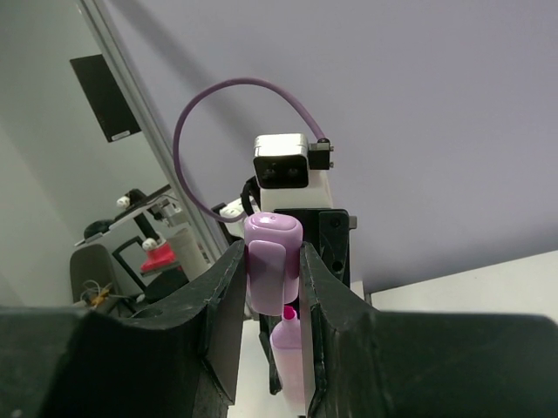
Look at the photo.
how far behind the spot at pixel (536,240), depth-wise, is the spot at pixel (49,260) (cm)? Tell me briefly. -> The spot at pixel (49,260) sits 175.5 centimetres further back.
Can you tell me whether the spot at pixel (430,64) or the spot at pixel (522,323) is closer to the camera? Tell me briefly. -> The nearer one is the spot at pixel (522,323).
Work out whether the spot at pixel (241,110) or the spot at pixel (63,255) is the more distant one. Tell me briefly. -> The more distant is the spot at pixel (63,255).
